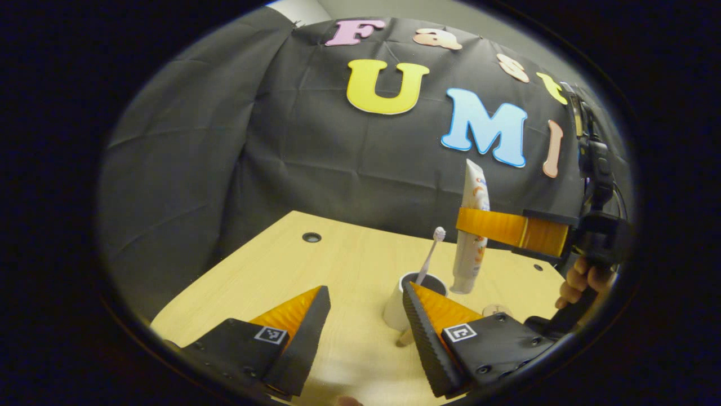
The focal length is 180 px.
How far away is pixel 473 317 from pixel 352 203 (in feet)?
2.311

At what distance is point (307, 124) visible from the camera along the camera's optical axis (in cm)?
68.8

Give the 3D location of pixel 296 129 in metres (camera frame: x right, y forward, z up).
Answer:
(-0.293, 0.702, 0.398)

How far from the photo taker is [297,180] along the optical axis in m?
0.772

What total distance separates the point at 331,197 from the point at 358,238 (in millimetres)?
257

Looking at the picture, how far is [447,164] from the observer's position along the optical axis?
0.658 m

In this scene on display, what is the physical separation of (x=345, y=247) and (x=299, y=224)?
0.225 metres

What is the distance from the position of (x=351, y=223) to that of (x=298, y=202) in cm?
26.9

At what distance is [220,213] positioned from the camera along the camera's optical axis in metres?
0.749

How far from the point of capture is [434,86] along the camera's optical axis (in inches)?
22.89

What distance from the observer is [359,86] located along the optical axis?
616 millimetres

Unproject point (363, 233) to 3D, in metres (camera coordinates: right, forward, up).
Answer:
(0.008, 0.666, -0.109)

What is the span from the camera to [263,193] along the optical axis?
32.51 inches

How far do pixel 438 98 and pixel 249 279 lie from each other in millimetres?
969

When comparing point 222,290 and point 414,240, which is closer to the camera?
point 222,290

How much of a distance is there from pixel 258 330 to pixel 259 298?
1.044ft

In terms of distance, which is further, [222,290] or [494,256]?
[494,256]

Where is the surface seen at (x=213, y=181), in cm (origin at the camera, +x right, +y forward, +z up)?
(-72.3, 65.1, 14.2)

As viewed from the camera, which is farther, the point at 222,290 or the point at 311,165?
the point at 311,165

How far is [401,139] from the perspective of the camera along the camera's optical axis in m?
0.658

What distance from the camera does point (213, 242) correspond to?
0.720 metres
